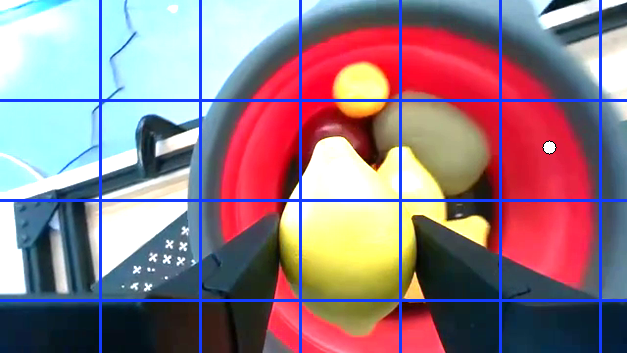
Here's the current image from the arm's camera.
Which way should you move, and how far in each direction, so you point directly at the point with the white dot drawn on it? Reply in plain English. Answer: Before approaching the point with the white dot drawn on it, the arm must first move 4.3 inches to the right and 0.6 inches up.
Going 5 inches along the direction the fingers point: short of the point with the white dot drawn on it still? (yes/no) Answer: no
